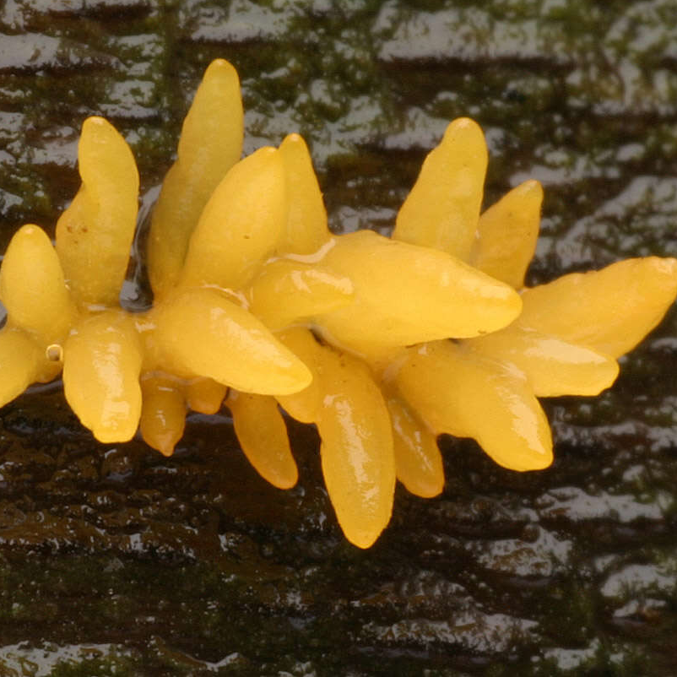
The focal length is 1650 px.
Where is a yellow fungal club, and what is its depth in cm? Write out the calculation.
Location: (309, 315)
Endpoints: (2, 289), (640, 335)
Apparent size = √((640 − 2)² + (335 − 289)²) = 640 px
True size ≈ 1.4 cm
Distance from the camera = focal length × true size / apparent size = 1650 × 1.4 / 640 = 3.6 cm
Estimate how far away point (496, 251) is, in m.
0.038
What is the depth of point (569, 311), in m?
0.037
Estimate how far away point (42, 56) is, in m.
0.040
